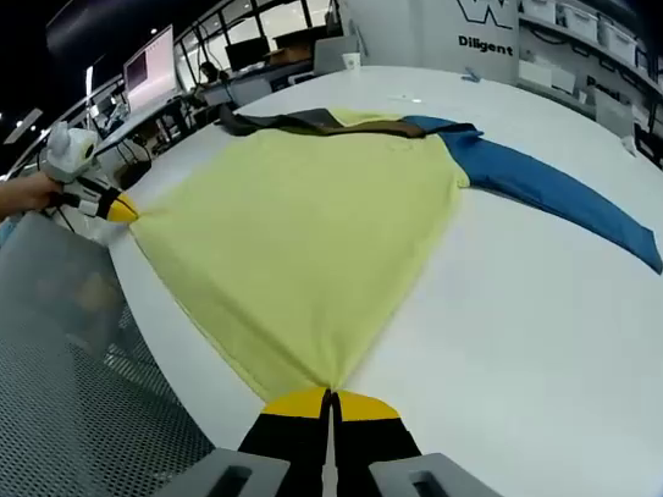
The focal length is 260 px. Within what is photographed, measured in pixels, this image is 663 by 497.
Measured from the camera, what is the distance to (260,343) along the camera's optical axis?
149mm

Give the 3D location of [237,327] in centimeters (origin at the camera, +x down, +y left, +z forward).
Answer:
(5.2, 6.3, 15.9)

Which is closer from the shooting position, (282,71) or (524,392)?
(524,392)

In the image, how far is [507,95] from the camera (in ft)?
1.74

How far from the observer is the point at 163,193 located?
0.35 meters

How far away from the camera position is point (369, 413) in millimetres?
81

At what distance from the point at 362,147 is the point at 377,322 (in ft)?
0.77

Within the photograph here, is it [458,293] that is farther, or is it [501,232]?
[501,232]

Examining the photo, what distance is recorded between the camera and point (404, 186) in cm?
23.4

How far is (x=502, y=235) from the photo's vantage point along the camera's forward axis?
18.1 centimetres

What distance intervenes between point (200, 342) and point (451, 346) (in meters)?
0.16

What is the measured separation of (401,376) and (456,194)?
0.17 metres

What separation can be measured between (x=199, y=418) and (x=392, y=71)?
107.9 cm

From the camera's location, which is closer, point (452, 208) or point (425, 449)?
point (425, 449)

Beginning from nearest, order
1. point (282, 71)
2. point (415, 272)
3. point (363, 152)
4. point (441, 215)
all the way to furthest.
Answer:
point (415, 272)
point (441, 215)
point (363, 152)
point (282, 71)

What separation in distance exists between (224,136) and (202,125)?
245.8 centimetres

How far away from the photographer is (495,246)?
0.17m

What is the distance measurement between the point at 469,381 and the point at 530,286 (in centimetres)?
8.8

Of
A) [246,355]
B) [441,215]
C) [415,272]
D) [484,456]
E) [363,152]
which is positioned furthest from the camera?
[363,152]

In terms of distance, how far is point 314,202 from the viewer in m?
0.24

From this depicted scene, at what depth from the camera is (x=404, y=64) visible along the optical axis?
198.8 cm

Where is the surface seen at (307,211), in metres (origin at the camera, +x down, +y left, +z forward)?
(-0.033, 0.022, 0.231)

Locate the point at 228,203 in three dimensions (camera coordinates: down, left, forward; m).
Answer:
(-0.052, 0.113, 0.270)
